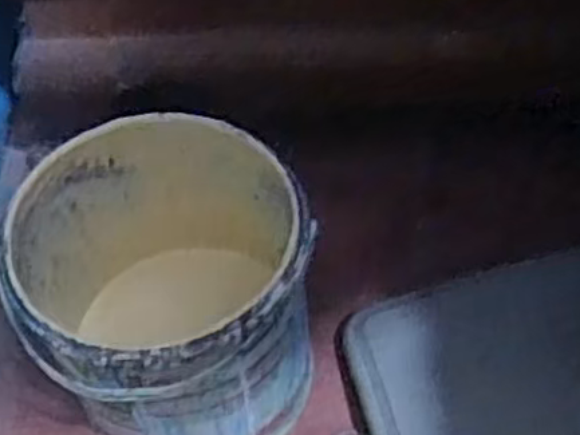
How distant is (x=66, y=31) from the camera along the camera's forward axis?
25.98 inches

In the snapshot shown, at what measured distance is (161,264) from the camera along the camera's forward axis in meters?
0.67

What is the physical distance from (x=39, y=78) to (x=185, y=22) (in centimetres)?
12.2

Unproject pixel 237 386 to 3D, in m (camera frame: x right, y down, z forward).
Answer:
(-0.032, 0.104, 0.533)

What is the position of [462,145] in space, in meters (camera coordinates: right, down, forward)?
(0.134, -0.056, 0.673)

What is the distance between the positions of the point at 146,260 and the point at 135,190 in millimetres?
70

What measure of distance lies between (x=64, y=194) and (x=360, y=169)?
9.47 inches

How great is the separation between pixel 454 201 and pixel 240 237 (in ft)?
0.56

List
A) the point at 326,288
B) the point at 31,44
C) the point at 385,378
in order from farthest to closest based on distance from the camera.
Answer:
the point at 326,288 > the point at 31,44 > the point at 385,378

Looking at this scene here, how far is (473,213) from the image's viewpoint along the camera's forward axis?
0.68m

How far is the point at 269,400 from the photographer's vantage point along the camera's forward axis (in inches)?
22.78

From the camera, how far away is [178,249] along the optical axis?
670mm

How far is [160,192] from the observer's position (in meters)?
0.63

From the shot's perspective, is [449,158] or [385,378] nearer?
[385,378]

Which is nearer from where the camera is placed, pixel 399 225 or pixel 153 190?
pixel 153 190

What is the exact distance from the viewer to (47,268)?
59.1 centimetres

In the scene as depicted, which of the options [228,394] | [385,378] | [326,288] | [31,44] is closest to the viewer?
[228,394]

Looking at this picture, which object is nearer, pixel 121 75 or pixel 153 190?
pixel 153 190

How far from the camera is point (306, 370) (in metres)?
0.63

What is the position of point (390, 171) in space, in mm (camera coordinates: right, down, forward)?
(81, -36, 699)

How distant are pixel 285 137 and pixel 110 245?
0.17 m

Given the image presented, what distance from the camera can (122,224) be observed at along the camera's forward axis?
25.15 inches

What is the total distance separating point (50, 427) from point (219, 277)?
0.17 metres
